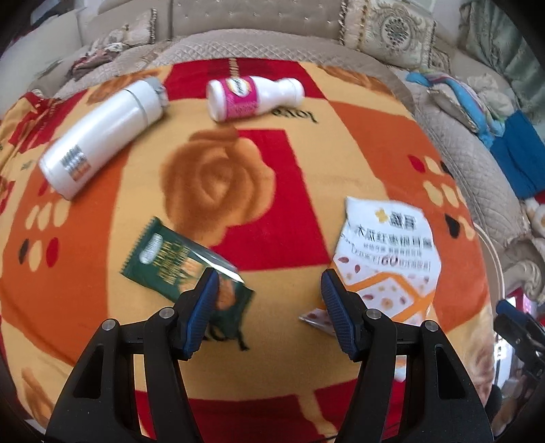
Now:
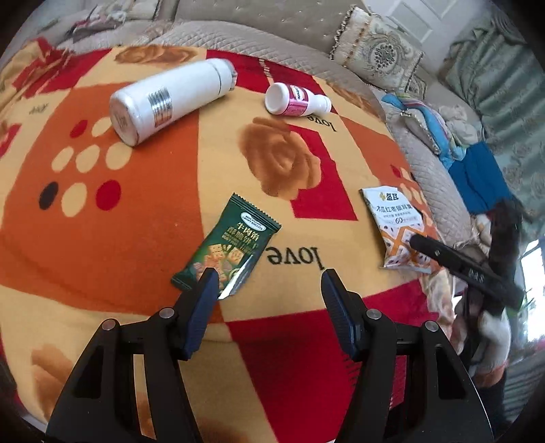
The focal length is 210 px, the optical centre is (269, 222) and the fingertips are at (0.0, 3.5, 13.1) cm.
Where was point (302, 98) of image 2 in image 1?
[247, 92]
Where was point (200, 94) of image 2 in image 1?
[117, 130]
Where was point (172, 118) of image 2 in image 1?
[93, 167]
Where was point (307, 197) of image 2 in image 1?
[238, 238]
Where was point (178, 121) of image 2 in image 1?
[108, 164]
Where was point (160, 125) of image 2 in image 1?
[82, 177]
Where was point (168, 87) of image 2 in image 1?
[81, 140]
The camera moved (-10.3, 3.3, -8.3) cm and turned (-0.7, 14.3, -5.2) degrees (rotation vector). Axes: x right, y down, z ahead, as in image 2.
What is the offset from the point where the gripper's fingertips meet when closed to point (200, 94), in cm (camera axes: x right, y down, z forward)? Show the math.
Match in image 1: (117, 130)
Lens distortion: too large to triangulate
Estimated depth: about 19.8 cm
Right of the camera: about -7.9 cm
Down from the camera: about -14.7 cm
Offset = (right, down, depth) - fingertips = (-7.9, -14.7, 19.8) - (0.0, 3.5, 13.1) = (-7.9, -18.2, 6.7) cm
Between the fingers? no
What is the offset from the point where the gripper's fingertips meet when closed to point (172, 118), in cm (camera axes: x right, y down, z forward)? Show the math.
Match in image 1: (93, 167)
Lens distortion: too large to triangulate
Estimated depth: about 18.6 cm
Right of the camera: about -10.3 cm
Down from the camera: about -11.0 cm
Offset = (right, down, depth) - fingertips = (-10.3, -11.0, 18.6) - (0.0, 3.5, 13.1) = (-10.3, -14.5, 5.5) cm
Between the fingers? no
